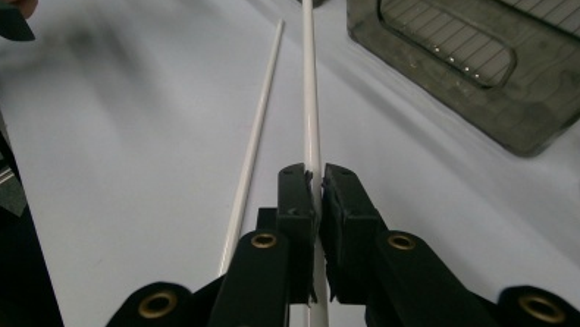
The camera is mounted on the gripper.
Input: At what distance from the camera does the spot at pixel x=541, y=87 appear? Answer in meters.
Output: Roughly 0.143 meters from the viewpoint.
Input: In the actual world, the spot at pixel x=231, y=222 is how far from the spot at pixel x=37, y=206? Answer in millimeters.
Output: Somewhere around 153 millimeters.
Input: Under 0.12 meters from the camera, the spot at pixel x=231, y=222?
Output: No
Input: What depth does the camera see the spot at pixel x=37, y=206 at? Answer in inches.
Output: About 9.0 inches from the camera.
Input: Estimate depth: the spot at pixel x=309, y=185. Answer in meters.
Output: Maybe 0.090 meters.
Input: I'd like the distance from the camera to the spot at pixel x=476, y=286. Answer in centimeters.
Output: That's 15.6 centimeters.
